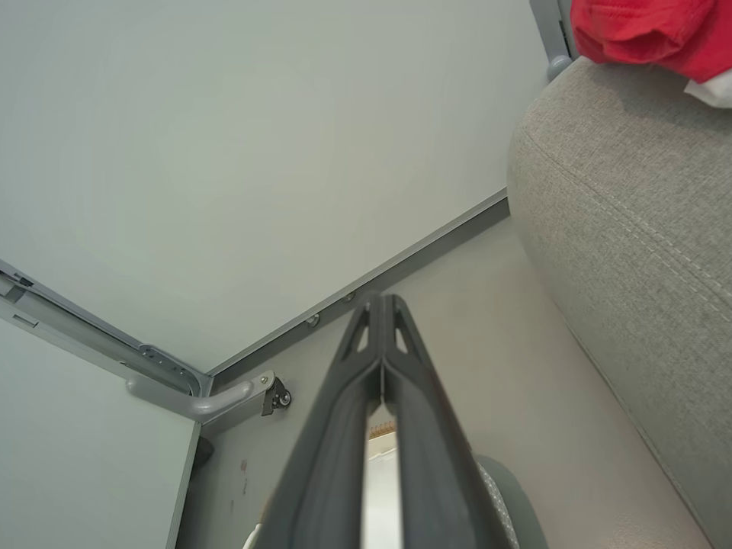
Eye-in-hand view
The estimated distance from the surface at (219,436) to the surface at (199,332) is 10in.
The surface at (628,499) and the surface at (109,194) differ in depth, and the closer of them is the surface at (628,499).
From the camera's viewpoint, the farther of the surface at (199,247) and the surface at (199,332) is the surface at (199,332).
